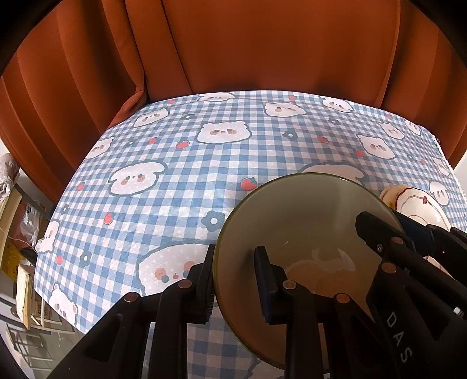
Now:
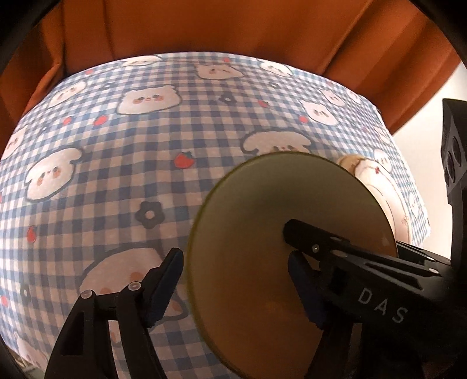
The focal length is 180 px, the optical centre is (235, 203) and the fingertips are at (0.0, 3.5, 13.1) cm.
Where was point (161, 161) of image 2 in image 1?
[230, 183]
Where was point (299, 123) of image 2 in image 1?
[354, 157]
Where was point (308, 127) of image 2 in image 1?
[364, 161]
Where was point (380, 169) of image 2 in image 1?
[429, 200]
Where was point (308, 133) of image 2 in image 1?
[362, 167]
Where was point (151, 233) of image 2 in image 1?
[212, 235]
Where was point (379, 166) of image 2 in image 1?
[427, 196]
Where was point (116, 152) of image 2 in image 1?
[194, 171]
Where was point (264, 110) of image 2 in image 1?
[322, 145]
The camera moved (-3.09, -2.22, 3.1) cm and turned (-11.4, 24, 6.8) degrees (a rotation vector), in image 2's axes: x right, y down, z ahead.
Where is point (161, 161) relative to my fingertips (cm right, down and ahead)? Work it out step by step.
In image 1: (230, 183)
Lens distortion: too large to triangulate
Estimated depth ~ 18.4 cm
Right of the camera ~ -8.1 cm
Down from the camera ~ -4.6 cm
Offset = (right, down, depth) - fingertips = (-8.1, -4.6, 18.4) - (0.0, 3.5, 13.1) = (-8.1, -8.1, 5.3) cm
Between the fingers? no
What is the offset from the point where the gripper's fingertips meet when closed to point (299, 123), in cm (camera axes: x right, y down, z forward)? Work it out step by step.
In image 1: (354, 157)
Lens distortion: too large to triangulate
Estimated depth ~ 27.9 cm
Right of the camera ~ 11.2 cm
Down from the camera ~ -14.1 cm
Offset = (right, down, depth) - fingertips = (11.2, -14.1, 27.9) - (0.0, 3.5, 13.1) = (11.2, -17.6, 14.8) cm
Between the fingers? no
